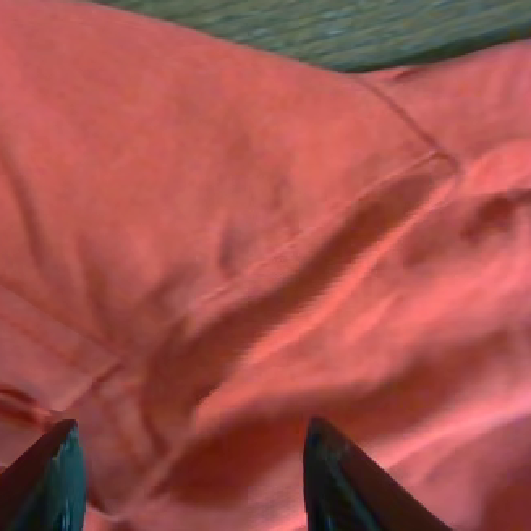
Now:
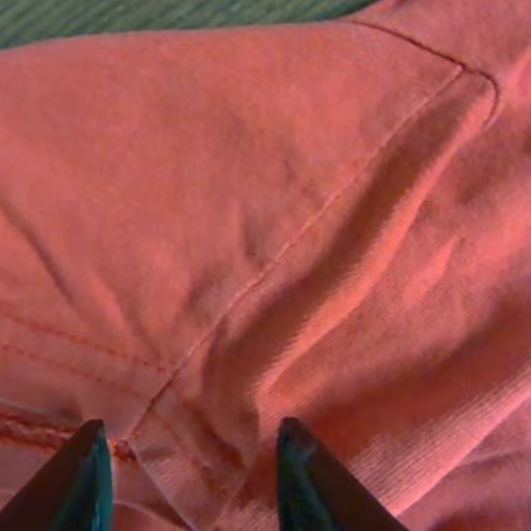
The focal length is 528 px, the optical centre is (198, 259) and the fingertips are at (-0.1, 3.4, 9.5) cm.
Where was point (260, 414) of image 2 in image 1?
[197, 413]
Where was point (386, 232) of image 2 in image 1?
[345, 274]
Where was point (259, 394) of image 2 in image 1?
[202, 394]
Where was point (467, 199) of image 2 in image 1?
[411, 264]
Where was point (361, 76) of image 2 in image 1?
[357, 131]
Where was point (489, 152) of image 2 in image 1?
[436, 229]
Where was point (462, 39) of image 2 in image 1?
[442, 126]
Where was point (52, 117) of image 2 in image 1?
[72, 78]
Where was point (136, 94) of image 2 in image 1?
[160, 83]
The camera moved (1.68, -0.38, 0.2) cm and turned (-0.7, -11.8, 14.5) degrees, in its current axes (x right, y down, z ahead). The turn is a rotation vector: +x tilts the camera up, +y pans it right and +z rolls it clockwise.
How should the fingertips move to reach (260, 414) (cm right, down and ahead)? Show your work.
In image 1: (197, 413)
Lens distortion: small
Without the rotation = (197, 413) rotated by (0.7, 11.8, -14.5) degrees = (345, 392)
Parallax in x = 345 - 260 = 85 px
Pixels from centre = 345 - 198 = 147 px
Depth = (focal length * move right - pixels from centre * move ahead) / parallax = (528 * 1.68 - 147 * 0.2) / 85 = (887.04 - 29.4) / 85 = 857.64 / 85 = 10.1 cm
Right of the camera = (x - centre x) * depth / focal length = (260 - 198) * 10.1 / 528 = 1.2 cm
Down from the camera = (y - centre y) * depth / focal length = (414 - 259) * 10.1 / 528 = 3.0 cm
From the fingertips = (right, down, depth) - fingertips = (1.2, 3.0, 10.1) - (-0.1, 3.4, 9.5) = (1.3, -0.4, 0.6) cm
Between the fingers? maybe
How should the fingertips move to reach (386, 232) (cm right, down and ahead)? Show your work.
In image 1: (345, 274)
Lens distortion: small
Without the rotation = (345, 274) rotated by (0.7, 11.8, -14.5) degrees = (468, 214)
Parallax in x = 468 - 386 = 82 px
Pixels from centre = 468 - 198 = 270 px
Depth = (focal length * move right - pixels from centre * move ahead) / parallax = (528 * 1.68 - 270 * 0.2) / 82 = (887.04 - 54) / 82 = 833.04 / 82 = 10.2 cm
Right of the camera = (x - centre x) * depth / focal length = (386 - 198) * 10.2 / 528 = 3.6 cm
Down from the camera = (y - centre y) * depth / focal length = (232 - 259) * 10.2 / 528 = -0.5 cm
From the fingertips = (right, down, depth) - fingertips = (3.6, -0.5, 10.2) - (-0.1, 3.4, 9.5) = (3.7, -3.9, 0.7) cm
Between the fingers? no
